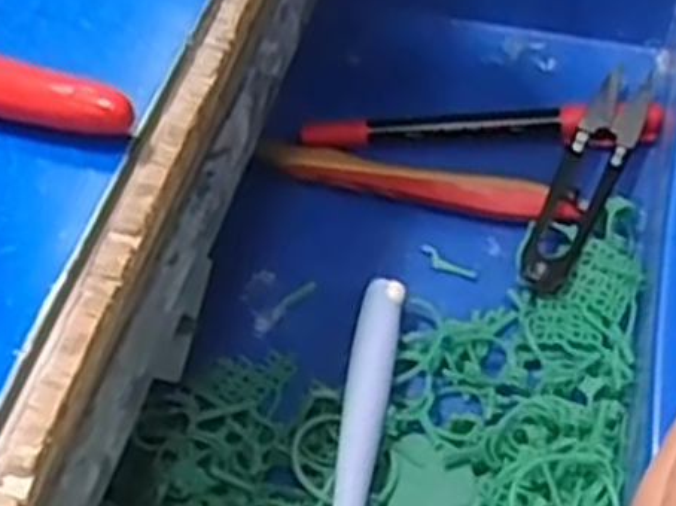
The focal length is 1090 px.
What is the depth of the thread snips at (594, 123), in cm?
41.2
